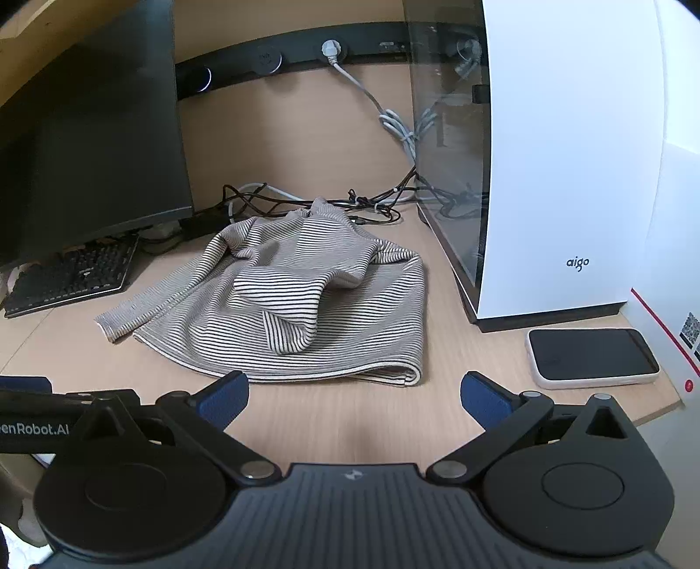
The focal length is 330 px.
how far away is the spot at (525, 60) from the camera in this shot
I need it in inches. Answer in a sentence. From where the picture was taken, the spot at (525, 60) is about 6.4 inches away.
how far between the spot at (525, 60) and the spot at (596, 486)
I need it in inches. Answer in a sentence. The actual distance between the spot at (525, 60) and the spot at (596, 486) is close to 9.6 inches.
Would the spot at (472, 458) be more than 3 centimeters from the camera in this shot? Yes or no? Yes.
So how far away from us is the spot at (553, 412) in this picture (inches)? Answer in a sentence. The distance from the camera to the spot at (553, 412) is 3.1 inches.
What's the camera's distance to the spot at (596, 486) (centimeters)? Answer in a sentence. The spot at (596, 486) appears at a camera distance of 4.1 centimeters.
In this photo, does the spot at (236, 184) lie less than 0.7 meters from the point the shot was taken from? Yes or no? Yes.
